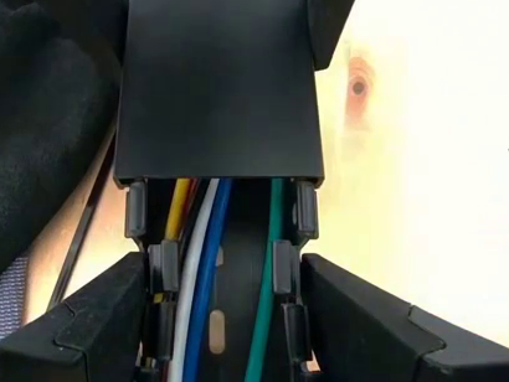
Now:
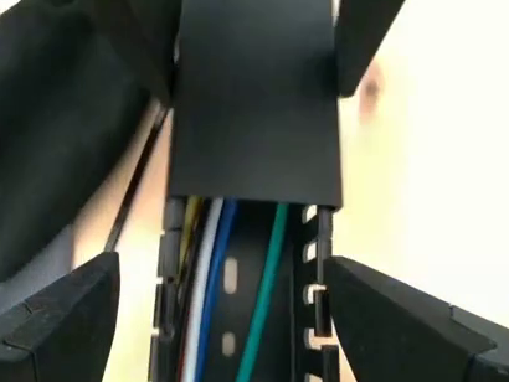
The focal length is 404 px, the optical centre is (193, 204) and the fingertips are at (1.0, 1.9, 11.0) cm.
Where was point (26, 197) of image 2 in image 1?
out of view
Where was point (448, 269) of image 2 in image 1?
[458, 287]
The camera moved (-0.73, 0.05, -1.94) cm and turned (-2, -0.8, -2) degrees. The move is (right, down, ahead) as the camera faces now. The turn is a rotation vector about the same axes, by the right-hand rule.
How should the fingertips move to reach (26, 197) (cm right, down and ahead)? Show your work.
Match in image 1: out of view, so can't triangulate
Depth ≈ 15.5 cm
Right of the camera = (x - centre x) × depth / focal length = (26 - 193) × 15.5 / 404 = -6.4 cm
Down from the camera = (y - centre y) × depth / focal length = (197 - 204) × 15.5 / 404 = -0.3 cm
Offset = (right, down, depth) - fingertips = (-6.4, -0.3, 15.5) - (1.0, 1.9, 11.0) = (-7.4, -2.2, 4.5) cm
Between the fingers? no
